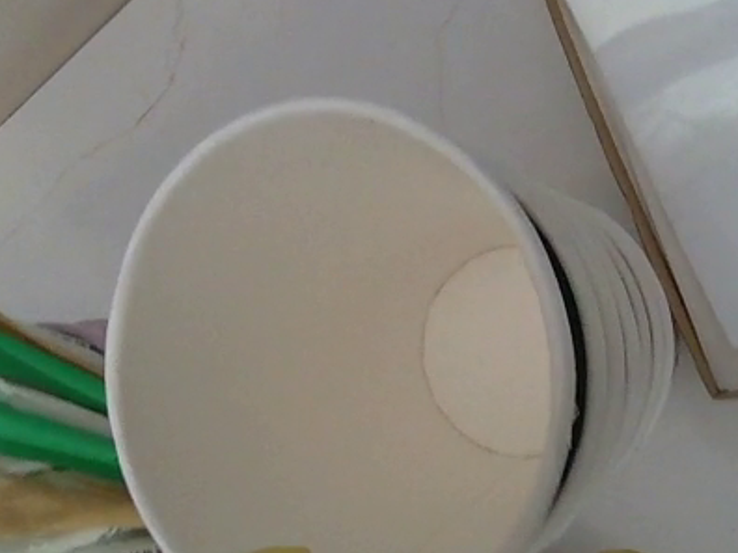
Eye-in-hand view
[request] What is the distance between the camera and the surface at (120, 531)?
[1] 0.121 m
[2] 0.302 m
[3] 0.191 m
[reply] [3] 0.191 m
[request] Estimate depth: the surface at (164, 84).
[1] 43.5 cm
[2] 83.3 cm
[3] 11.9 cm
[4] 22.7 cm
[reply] [1] 43.5 cm
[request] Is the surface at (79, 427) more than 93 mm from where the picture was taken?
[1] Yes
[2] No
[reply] [1] Yes
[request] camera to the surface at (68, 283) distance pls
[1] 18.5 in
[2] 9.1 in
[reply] [1] 18.5 in
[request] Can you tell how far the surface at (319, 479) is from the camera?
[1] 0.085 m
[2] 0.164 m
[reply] [2] 0.164 m
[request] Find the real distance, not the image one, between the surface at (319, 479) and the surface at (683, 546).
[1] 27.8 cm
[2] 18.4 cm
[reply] [2] 18.4 cm
